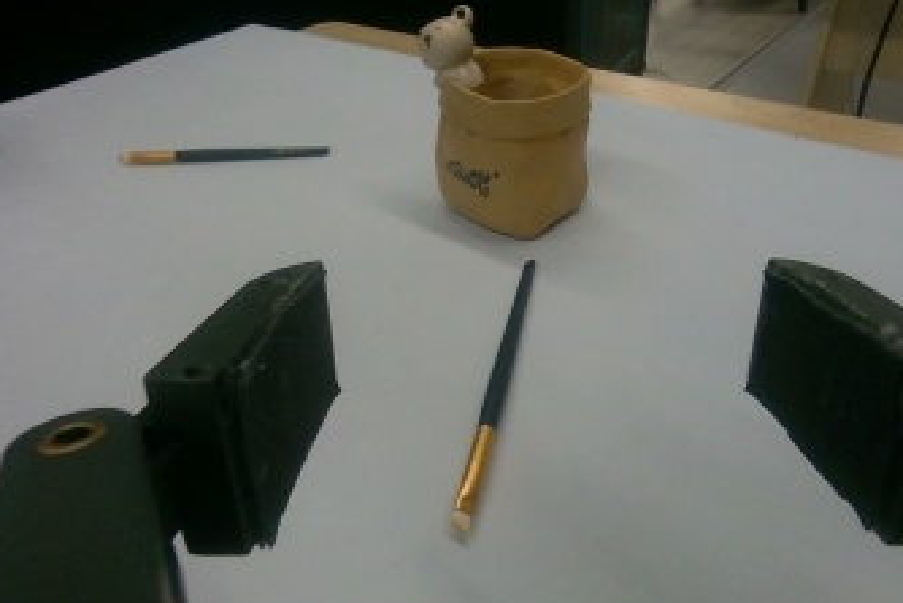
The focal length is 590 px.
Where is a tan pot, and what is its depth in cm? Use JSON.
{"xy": [512, 139], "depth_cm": 28.0}
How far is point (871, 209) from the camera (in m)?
0.32
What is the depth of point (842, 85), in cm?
140.8
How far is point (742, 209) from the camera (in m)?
0.33
